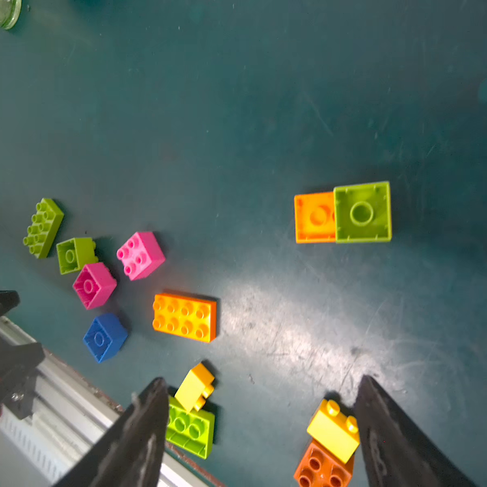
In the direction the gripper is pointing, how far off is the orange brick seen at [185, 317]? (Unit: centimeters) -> 12.9 centimeters
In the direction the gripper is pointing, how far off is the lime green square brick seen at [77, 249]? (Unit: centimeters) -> 19.0 centimeters
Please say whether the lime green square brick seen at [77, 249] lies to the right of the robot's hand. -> no
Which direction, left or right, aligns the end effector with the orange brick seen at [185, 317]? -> left
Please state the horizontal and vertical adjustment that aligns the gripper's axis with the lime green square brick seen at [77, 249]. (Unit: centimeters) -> left 19.3 centimeters / down 5.2 centimeters
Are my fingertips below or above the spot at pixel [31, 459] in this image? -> above
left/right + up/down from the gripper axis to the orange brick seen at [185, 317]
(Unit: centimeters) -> left 6.6 centimeters / down 8.3 centimeters
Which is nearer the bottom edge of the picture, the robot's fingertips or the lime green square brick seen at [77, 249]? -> the robot's fingertips
